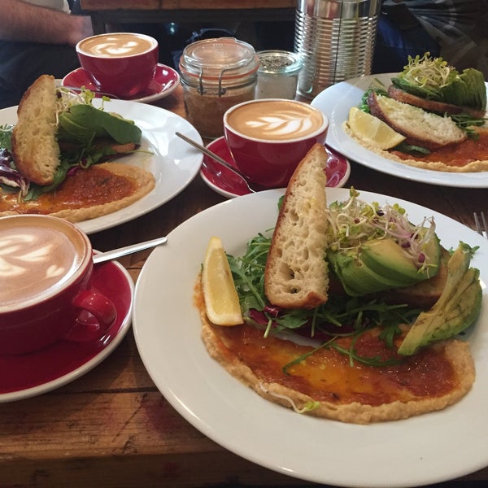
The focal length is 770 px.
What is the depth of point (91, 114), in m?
0.772
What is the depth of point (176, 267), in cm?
62.6
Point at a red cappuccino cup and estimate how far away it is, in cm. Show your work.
Location: (272, 137)
Edges: (230, 150), (328, 119)
Size in the image = √((328 - 230)² + (150 - 119)²) = 103 px
True size ≈ 10.0 cm
Depth = focal length · true size / size in the image = 770 · 10.0 / 103 = 74.8 cm
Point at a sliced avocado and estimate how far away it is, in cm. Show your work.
Location: (381, 266)
Edges: (333, 270), (439, 261)
Size in the image = √((439 - 333)² + (270 - 261)²) = 106 px
True size ≈ 8.2 cm
Depth = focal length · true size / size in the image = 770 · 8.2 / 106 = 59.6 cm
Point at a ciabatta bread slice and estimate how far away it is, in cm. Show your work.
Location: (300, 238)
Edges: (290, 307), (316, 144)
Size in the image = √((316 - 290)² + (307 - 144)²) = 165 px
True size ≈ 13.3 cm
Depth = focal length · true size / size in the image = 770 · 13.3 / 165 = 62.1 cm
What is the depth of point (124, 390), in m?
0.573
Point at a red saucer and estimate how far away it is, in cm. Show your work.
Location: (239, 186)
Edges: (200, 172), (350, 170)
Size in the image = √((350 - 200)² + (172 - 170)²) = 150 px
True size ≈ 14.9 cm
Depth = focal length · true size / size in the image = 770 · 14.9 / 150 = 76.5 cm
